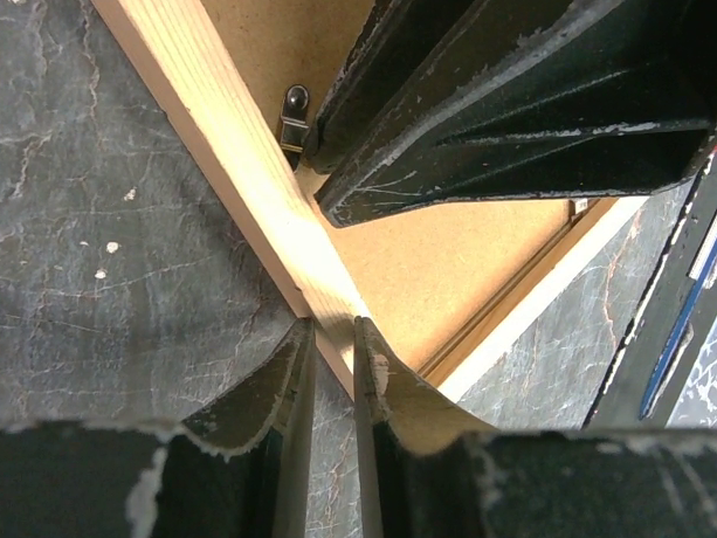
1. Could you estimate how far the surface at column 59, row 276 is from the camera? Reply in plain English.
The z-distance from the camera to the surface at column 59, row 276 is 4.6in.
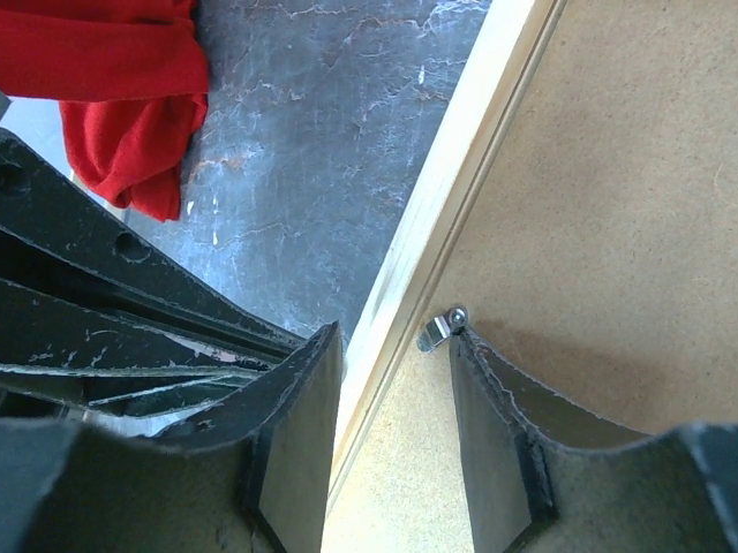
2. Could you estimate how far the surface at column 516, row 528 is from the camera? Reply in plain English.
The z-distance from the camera to the surface at column 516, row 528 is 2.5in.
